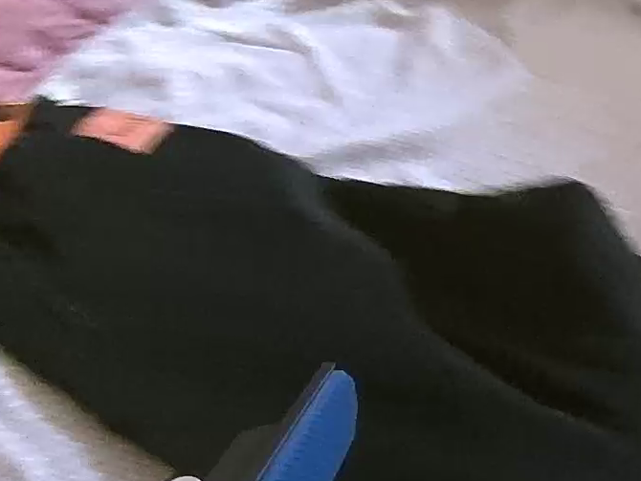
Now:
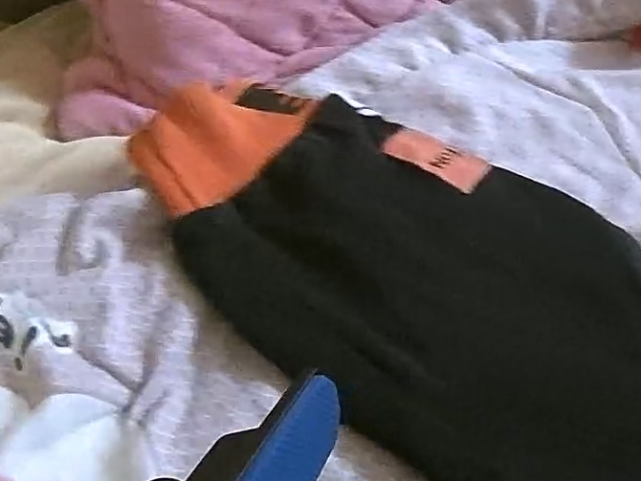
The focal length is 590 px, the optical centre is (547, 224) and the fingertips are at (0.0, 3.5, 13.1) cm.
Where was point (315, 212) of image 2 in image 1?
[20, 199]
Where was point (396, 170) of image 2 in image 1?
[84, 147]
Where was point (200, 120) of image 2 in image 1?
out of view
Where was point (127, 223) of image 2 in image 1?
out of view
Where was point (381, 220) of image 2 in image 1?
[66, 193]
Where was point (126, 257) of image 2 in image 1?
out of view
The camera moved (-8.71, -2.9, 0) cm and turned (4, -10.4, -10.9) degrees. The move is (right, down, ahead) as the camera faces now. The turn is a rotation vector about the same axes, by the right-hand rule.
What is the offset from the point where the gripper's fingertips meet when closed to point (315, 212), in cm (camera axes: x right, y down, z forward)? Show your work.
Same point in image 1: (20, 199)
Lens distortion: too large to triangulate
Depth by eye ~ 19.2 cm
Right of the camera ~ -8.0 cm
Down from the camera ~ -0.4 cm
From the fingertips = (right, down, depth) - fingertips = (-8.0, -0.4, 19.2) - (0.0, 3.5, 13.1) = (-8.0, -3.9, 6.1) cm
Between the fingers? no
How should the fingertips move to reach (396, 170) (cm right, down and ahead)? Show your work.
Same point in image 1: (84, 147)
Lens distortion: too large to triangulate
Depth by eye ~ 21.9 cm
Right of the camera ~ -5.8 cm
Down from the camera ~ -2.0 cm
From the fingertips = (right, down, depth) - fingertips = (-5.8, -2.0, 21.9) - (0.0, 3.5, 13.1) = (-5.8, -5.5, 8.8) cm
Between the fingers? no
